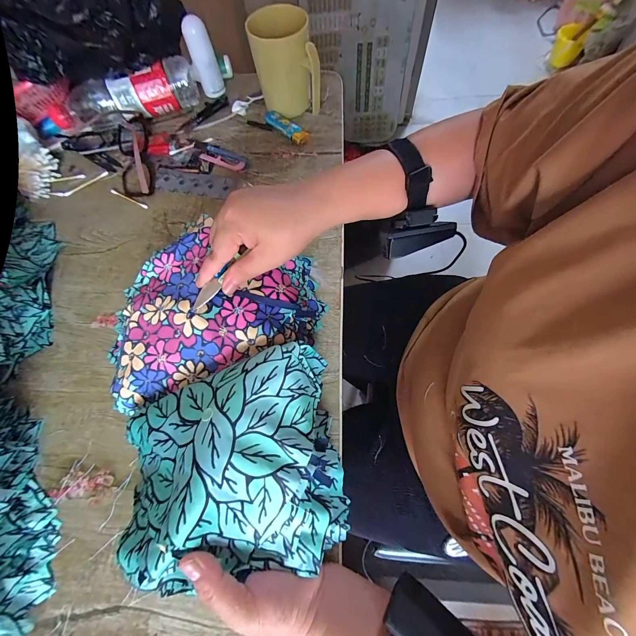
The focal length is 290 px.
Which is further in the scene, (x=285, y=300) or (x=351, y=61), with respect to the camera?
(x=351, y=61)

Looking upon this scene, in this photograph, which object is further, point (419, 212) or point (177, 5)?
point (177, 5)

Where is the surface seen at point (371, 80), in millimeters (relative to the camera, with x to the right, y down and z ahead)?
(222, -980, 1204)

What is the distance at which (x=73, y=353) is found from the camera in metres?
0.35

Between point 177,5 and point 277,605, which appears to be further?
point 177,5

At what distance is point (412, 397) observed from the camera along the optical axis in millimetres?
336

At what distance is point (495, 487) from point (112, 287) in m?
0.45

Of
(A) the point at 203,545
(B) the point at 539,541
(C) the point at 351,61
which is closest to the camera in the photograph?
(B) the point at 539,541

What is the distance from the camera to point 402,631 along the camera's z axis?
19.6 centimetres

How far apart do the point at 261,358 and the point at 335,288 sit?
0.490 feet

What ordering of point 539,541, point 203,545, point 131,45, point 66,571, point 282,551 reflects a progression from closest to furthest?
1. point 539,541
2. point 203,545
3. point 282,551
4. point 66,571
5. point 131,45

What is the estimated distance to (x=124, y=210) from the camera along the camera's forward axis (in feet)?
1.38

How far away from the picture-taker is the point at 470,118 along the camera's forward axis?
27.5 centimetres

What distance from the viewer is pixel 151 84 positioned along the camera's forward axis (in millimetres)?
444

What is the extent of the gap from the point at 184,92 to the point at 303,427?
0.55 m

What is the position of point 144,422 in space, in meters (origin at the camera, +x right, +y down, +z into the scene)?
(-0.151, 0.090, 0.253)

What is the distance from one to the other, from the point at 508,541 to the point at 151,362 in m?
0.31

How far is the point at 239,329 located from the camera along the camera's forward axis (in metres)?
0.27

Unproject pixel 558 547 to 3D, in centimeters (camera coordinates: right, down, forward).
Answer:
(13.1, 12.5, 15.8)

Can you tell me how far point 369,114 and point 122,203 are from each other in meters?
1.27

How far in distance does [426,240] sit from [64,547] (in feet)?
1.50

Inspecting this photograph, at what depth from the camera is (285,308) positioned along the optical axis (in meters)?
0.28

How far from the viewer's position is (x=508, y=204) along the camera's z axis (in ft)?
0.73
